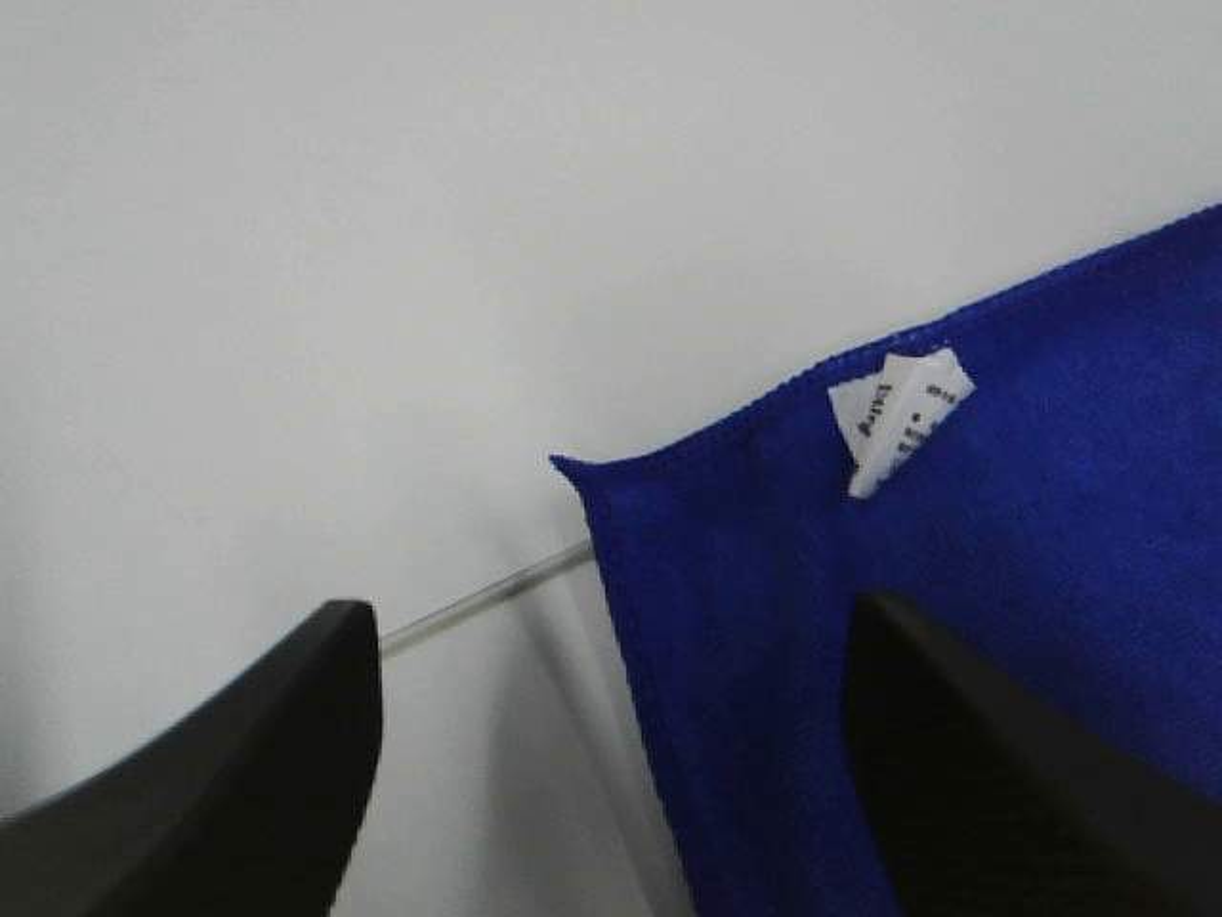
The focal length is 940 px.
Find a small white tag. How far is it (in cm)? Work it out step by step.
Location: (888, 409)
Endpoints: (857, 380), (922, 442)
Size in the image = √((922 − 857)² + (442 − 380)²) = 90 px
True size ≈ 1.6 cm
Distance = focal length × true size ÷ size in the image = 940 × 1.6 ÷ 90 = 16.7 cm
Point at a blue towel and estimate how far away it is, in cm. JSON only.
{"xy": [1051, 524], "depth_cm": 16.8}
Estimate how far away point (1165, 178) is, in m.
0.202
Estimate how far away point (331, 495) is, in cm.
20.8
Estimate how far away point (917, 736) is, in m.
0.098
